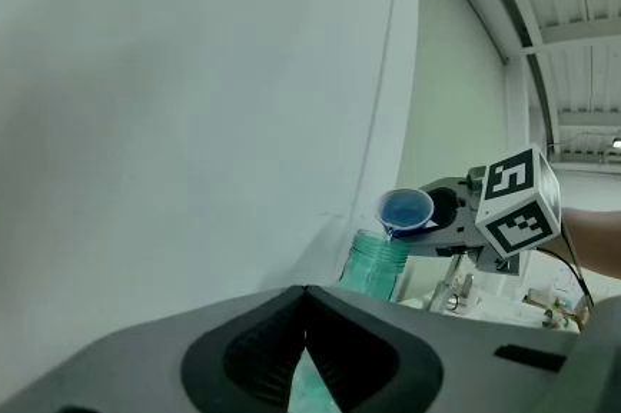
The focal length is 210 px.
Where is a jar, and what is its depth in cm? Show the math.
Location: (377, 263)
Opposite edges: (348, 257), (400, 274)
Apparent size = sqrt((400 - 348)^2 + (274 - 257)^2) = 55 px
Physical size ≈ 5.7 cm
Distance from the camera = focal length * physical size / apparent size = 210 * 5.7 / 55 = 21.8 cm
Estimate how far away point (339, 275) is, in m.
0.348
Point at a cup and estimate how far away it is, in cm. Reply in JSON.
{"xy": [407, 209], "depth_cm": 27.6}
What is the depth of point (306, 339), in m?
0.098
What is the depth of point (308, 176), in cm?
30.5
